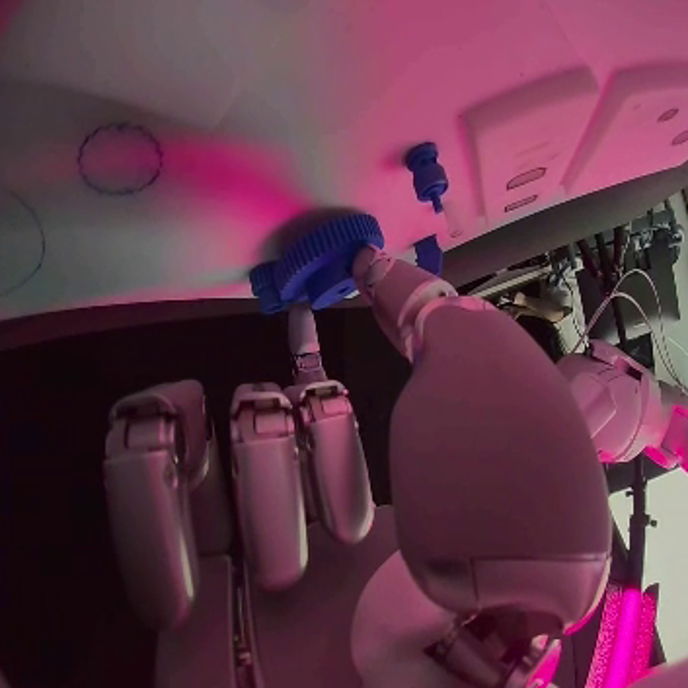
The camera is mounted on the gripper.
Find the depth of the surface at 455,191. Somewhere near 13.1 cm.
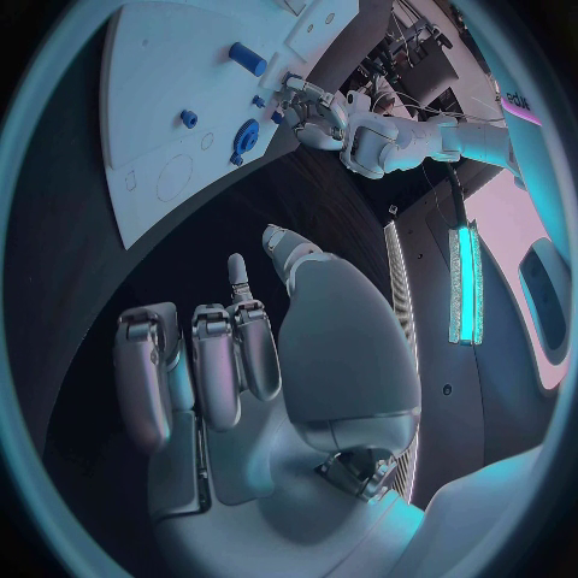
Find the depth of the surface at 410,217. Somewhere near 207.2 cm.
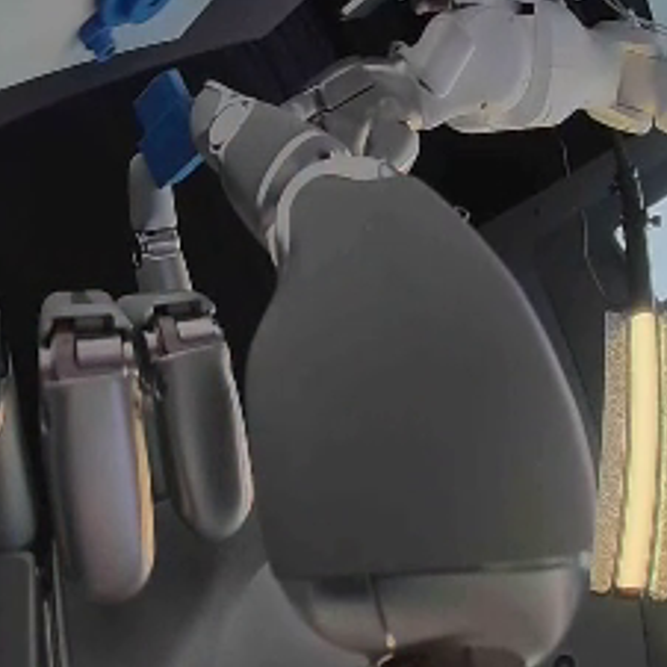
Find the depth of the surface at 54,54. Somewhere near 17.9 cm.
